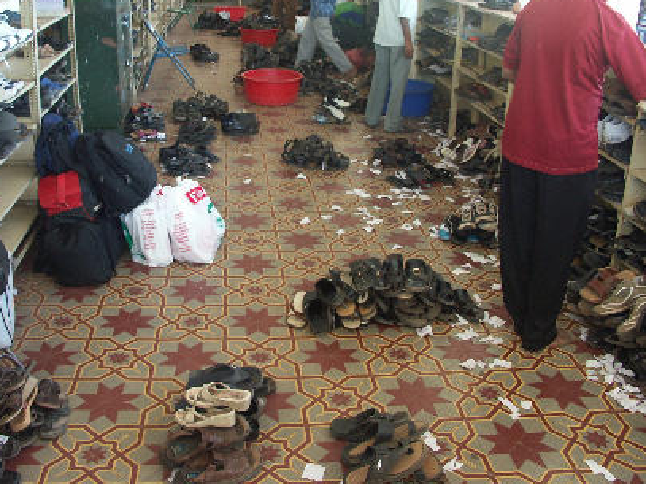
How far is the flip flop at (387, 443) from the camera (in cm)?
302.1
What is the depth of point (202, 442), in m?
3.000
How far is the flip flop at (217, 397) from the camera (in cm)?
314.6
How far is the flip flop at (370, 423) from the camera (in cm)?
317.6
